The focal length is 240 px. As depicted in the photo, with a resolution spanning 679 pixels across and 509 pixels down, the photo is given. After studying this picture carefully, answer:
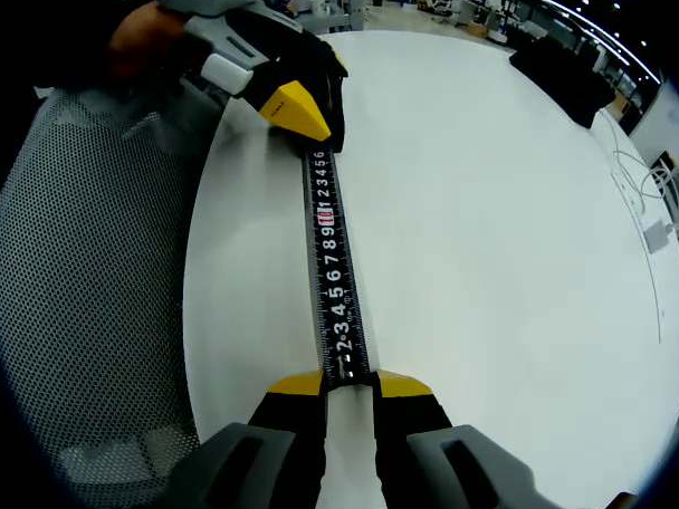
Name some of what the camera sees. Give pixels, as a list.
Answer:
- mesh chair (88, 322)

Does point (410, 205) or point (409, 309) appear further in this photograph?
point (410, 205)

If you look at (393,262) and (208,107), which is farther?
(208,107)

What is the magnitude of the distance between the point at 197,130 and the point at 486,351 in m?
0.344

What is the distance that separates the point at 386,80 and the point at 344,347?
0.289 m

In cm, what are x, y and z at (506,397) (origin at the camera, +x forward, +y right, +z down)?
(10.4, 10.8, 9.2)

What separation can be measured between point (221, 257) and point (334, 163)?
10.5 centimetres

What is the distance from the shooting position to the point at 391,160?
0.176m

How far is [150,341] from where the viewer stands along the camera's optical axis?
0.128 m

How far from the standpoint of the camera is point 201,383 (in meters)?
0.123

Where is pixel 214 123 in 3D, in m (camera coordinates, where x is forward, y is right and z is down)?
(0.235, -0.156, -0.165)

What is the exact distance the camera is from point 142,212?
0.150m

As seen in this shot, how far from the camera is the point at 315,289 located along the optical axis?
0.128 m

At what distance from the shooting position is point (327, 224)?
0.141 metres

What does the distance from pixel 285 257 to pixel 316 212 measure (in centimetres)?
3.6

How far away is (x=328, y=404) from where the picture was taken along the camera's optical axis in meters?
0.116

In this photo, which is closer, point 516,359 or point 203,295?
point 516,359

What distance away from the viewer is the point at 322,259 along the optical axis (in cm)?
13.3
